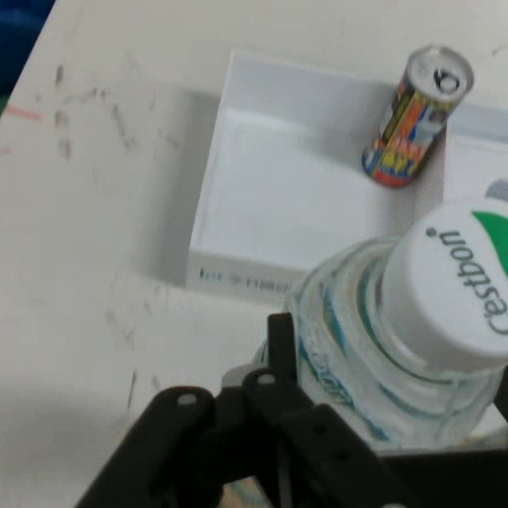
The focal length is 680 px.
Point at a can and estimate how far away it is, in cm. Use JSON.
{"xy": [414, 116], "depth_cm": 54.9}
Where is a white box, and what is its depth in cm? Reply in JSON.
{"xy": [251, 207], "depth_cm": 60.7}
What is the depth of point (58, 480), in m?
0.49
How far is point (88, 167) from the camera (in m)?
0.60
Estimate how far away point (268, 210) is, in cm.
60.8
